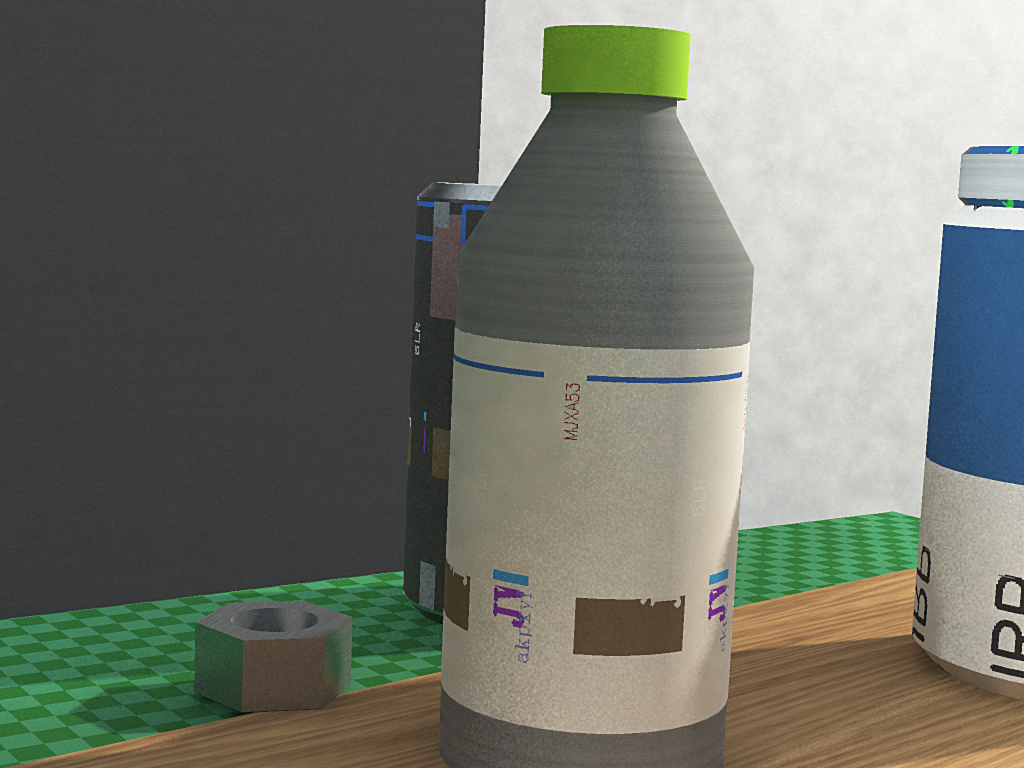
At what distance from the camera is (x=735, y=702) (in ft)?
1.280

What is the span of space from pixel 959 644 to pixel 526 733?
139 millimetres

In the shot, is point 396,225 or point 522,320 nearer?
point 522,320

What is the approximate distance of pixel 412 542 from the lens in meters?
0.456

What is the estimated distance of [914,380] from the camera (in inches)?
124.81

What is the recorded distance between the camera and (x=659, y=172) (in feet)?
1.044

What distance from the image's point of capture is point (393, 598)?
0.478 m

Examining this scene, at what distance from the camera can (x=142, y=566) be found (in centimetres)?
80.7

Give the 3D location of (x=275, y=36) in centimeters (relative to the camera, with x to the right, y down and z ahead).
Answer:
(-11.8, -17.4, 81.2)

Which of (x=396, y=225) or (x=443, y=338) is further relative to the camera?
(x=396, y=225)

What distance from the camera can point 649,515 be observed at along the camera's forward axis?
1.035 ft

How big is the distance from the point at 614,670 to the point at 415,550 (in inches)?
5.71

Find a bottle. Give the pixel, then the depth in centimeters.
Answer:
(597,432), 31.2 centimeters

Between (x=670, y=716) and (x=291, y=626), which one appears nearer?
(x=670, y=716)

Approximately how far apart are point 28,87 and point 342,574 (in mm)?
302

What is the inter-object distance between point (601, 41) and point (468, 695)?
0.439 feet

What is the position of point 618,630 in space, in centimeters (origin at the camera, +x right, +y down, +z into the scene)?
(2.1, 4.8, 31.7)

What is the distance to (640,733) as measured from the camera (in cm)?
32.1
